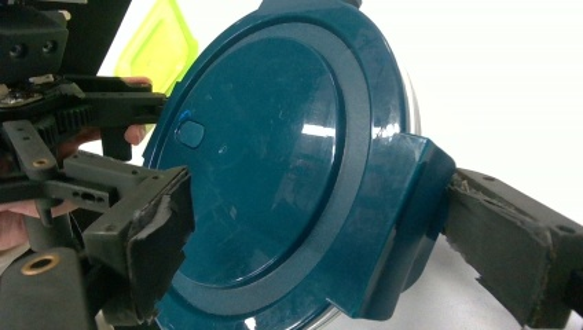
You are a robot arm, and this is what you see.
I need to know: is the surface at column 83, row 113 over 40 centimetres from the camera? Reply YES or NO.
NO
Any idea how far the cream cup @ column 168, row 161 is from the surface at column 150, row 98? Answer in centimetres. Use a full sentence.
There isn't a cream cup in this view.
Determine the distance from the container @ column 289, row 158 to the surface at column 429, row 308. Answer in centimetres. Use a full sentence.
The distance from the container @ column 289, row 158 to the surface at column 429, row 308 is 8.9 centimetres.
